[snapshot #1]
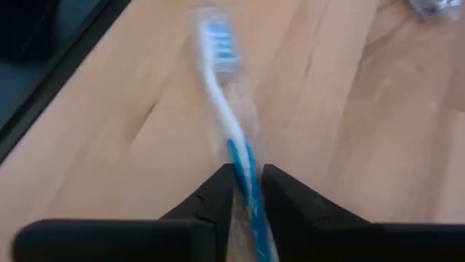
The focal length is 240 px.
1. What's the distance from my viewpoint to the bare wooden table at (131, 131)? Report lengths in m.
0.112 m
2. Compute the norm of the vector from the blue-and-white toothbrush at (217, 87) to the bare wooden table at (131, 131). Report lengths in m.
0.046 m
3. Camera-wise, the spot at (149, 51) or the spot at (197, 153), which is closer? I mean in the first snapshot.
The spot at (197, 153)
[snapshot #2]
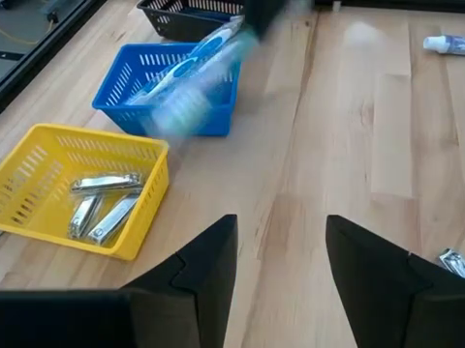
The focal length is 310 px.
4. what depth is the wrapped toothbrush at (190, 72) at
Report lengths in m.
0.363 m
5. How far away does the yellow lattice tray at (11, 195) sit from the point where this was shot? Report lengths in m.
0.316 m
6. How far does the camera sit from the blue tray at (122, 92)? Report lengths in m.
0.392 m
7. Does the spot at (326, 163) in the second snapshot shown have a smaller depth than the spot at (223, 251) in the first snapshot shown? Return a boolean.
False
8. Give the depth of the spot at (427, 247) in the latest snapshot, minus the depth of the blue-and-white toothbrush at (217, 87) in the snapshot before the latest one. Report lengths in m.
0.158 m
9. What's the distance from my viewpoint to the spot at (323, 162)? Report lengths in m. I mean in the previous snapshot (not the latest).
0.107 m
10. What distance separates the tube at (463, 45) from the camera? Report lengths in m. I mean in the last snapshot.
0.398 m
